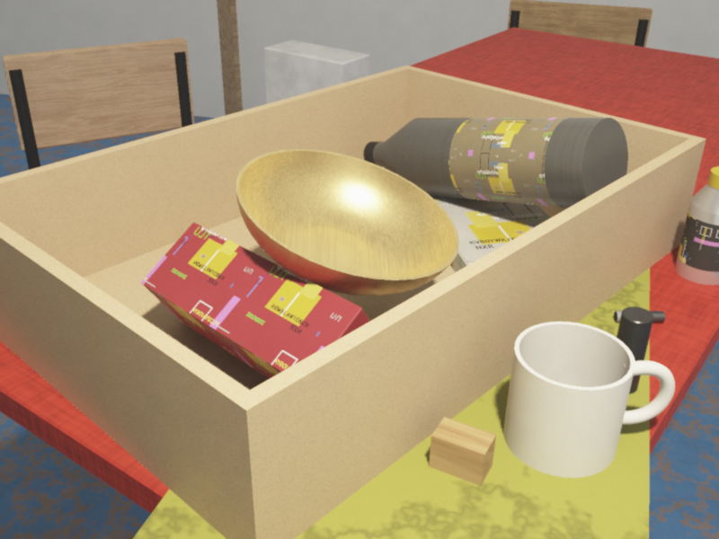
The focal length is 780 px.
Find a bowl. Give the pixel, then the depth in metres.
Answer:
(344,222), 0.706 metres

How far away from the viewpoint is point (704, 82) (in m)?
1.424

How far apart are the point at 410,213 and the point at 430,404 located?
205 mm

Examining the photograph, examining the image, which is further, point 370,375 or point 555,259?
point 555,259

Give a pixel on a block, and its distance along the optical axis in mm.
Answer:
[462, 450], 527 mm

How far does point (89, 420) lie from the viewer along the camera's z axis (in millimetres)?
588

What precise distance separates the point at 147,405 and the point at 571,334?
30.3 centimetres

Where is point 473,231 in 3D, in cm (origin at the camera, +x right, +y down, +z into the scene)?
(11.8, -4.0, 81.1)

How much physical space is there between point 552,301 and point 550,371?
8.2 centimetres

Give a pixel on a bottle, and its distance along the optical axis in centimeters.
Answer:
(507, 157), 77.1 centimeters

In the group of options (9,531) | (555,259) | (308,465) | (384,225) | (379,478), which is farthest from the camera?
(9,531)

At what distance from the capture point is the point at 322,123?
939 millimetres

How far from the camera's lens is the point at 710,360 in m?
2.221

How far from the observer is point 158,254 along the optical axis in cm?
81.2

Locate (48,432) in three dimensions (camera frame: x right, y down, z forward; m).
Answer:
(-0.236, 0.124, 0.596)

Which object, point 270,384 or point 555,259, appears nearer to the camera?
point 270,384

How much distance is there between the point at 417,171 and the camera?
0.859 m

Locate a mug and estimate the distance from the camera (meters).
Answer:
(571,414), 0.515 meters

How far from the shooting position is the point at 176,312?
2.176 feet

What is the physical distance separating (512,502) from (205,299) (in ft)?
0.902

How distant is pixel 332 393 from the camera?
467 mm
